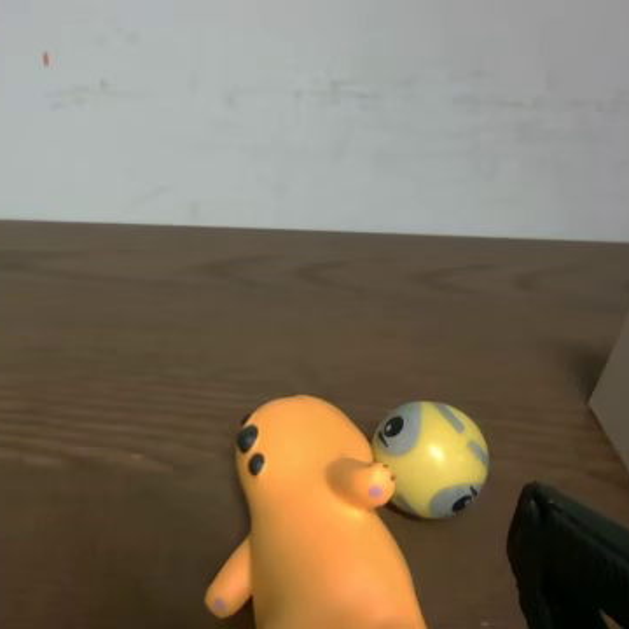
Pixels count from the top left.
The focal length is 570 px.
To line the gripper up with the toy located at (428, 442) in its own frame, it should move 10 centimeters to the right and 11 centimeters down.
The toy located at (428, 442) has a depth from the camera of 28 centimeters.
